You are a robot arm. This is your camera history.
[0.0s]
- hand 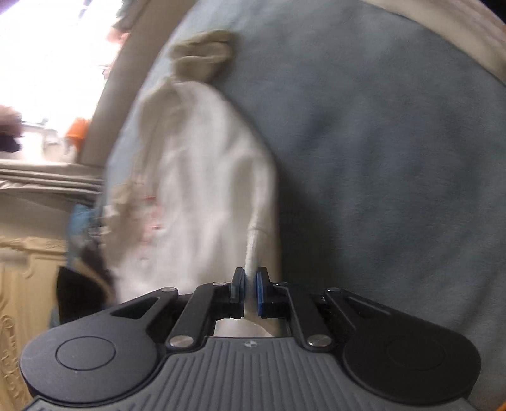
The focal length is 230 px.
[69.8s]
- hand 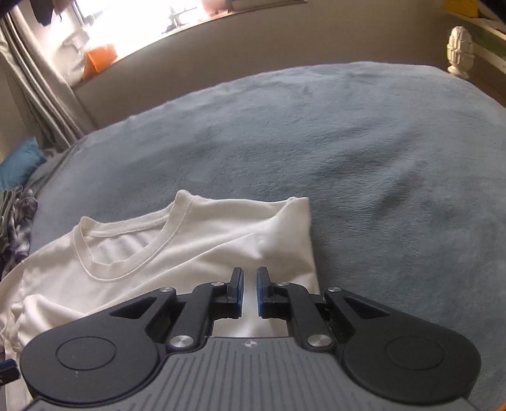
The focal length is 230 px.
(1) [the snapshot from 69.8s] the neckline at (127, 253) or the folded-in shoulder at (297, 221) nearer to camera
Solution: The folded-in shoulder
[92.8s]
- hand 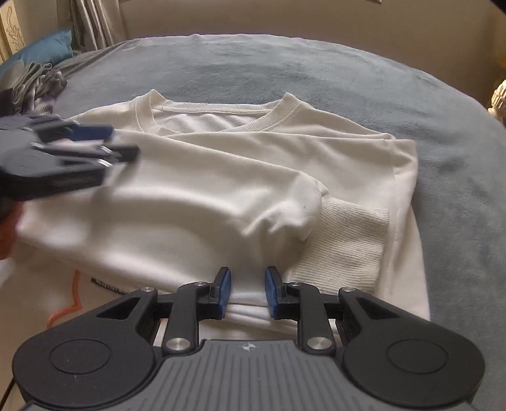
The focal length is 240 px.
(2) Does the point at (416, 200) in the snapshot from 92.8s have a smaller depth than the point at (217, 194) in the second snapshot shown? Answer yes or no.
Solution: Yes
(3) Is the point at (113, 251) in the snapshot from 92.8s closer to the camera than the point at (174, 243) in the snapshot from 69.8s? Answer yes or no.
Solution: Yes
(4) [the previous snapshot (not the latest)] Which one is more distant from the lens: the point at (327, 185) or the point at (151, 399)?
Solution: The point at (327, 185)
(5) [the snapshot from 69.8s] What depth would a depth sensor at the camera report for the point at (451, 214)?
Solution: 16.2 centimeters
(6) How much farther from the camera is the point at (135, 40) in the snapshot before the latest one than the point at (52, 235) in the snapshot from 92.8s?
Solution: 100.2 centimeters
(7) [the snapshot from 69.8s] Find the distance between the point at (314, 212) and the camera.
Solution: 20.6 centimeters
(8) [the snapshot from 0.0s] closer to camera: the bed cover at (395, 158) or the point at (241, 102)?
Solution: The bed cover at (395, 158)
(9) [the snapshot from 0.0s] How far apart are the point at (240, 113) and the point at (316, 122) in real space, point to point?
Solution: 9.2 centimeters
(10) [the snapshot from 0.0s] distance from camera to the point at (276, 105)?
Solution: 22.1 centimeters
